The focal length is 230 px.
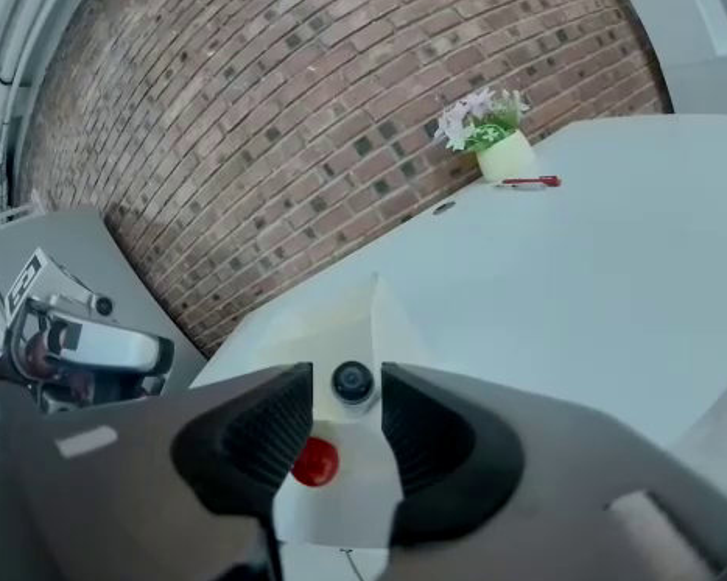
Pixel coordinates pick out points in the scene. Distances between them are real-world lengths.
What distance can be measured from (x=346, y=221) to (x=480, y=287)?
458 mm

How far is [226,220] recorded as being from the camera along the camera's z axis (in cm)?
64.6

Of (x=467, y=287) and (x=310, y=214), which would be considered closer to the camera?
(x=467, y=287)

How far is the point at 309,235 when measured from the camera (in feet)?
2.17

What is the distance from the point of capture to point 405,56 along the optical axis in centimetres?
40.9

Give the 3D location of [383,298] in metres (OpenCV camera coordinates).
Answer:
(0.014, 0.006, 0.164)

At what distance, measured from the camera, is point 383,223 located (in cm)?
63.4

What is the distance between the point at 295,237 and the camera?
0.67 meters

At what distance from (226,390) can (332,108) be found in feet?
2.10

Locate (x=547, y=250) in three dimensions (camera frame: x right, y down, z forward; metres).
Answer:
(0.209, -0.038, 0.231)

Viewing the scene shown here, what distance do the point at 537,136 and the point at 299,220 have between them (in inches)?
28.66

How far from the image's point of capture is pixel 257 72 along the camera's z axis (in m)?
0.42

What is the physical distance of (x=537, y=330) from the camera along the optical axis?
0.584 ft

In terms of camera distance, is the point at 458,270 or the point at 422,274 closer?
the point at 458,270

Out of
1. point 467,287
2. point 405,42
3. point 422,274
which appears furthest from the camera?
point 405,42

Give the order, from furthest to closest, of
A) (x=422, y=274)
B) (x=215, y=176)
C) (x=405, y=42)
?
(x=215, y=176) > (x=405, y=42) > (x=422, y=274)

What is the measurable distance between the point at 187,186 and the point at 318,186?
448 millimetres

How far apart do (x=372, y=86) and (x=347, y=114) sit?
0.10 m

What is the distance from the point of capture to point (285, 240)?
0.67 meters

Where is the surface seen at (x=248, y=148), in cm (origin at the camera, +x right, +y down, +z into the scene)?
(-32.3, -39.0, 53.5)

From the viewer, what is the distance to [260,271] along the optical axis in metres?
0.73

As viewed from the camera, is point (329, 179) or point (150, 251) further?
point (150, 251)

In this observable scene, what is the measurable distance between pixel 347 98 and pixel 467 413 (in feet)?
2.15
